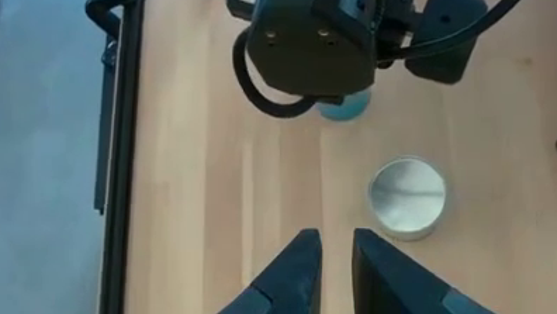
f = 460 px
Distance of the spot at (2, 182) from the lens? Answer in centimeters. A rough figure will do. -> Approx. 168 cm
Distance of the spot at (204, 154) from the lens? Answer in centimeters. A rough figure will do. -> Approx. 56 cm
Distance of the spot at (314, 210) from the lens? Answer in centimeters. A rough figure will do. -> Approx. 51 cm
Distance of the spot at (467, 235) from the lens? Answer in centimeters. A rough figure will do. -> Approx. 46 cm
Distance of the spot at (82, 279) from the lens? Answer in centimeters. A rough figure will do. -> Approx. 147 cm
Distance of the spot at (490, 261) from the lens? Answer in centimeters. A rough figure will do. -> Approx. 44 cm
